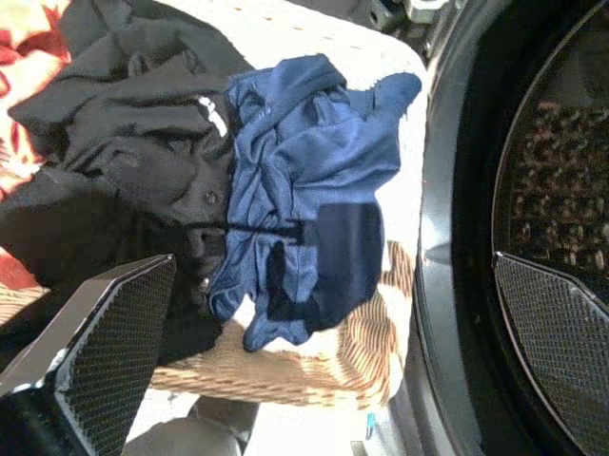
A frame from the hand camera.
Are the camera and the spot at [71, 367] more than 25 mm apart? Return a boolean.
True
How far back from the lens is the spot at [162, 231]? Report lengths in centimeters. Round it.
~29 cm.
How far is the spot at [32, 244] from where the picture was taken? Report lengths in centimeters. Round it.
~28 cm.
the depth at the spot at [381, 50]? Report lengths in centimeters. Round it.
~31 cm.
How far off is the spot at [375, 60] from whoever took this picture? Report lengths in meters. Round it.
~0.31 m.
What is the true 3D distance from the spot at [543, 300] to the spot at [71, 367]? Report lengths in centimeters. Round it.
~9 cm.
